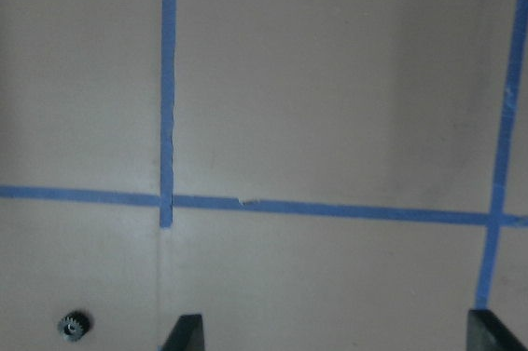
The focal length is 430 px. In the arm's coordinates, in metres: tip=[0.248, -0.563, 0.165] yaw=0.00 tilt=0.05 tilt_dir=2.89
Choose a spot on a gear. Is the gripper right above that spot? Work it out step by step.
Gear: pixel (73, 325)
Going straight down, the gripper lands at: (326, 220)
Error right in the image ~ -0.201 m
Error up in the image ~ -0.082 m
Image right, in the arm's axes = (cos(yaw), sin(yaw)) = (cos(0.00), sin(0.00)) = (1.000, 0.000)
Image up, in the arm's axes = (-sin(yaw), cos(yaw)) = (0.000, 1.000)
Move = error right * image right + error up * image up = -0.201 * (1.000, 0.000) + (-0.082) * (0.000, 1.000) = (-0.201, -0.082) m
Target = tip + move = (0.248, -0.563) + (-0.201, -0.082) = (0.047, -0.645) m
Distance to move = sqrt((-0.201)**2 + (-0.082)**2) = 0.217 m
Lined up (within 0.02 m)? 0.217 >= 0.02, so no
